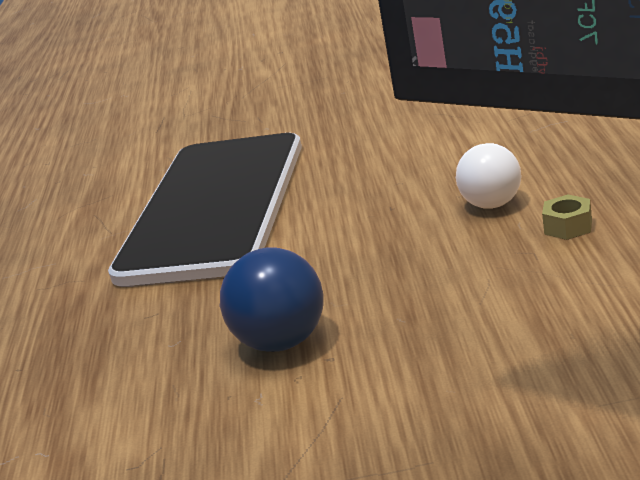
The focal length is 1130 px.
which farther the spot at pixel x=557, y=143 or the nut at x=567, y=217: the spot at pixel x=557, y=143
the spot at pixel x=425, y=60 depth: 12.8 inches
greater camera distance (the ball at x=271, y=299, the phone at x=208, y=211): the phone
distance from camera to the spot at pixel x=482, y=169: 19.3 inches
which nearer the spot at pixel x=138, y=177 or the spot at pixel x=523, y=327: the spot at pixel x=523, y=327
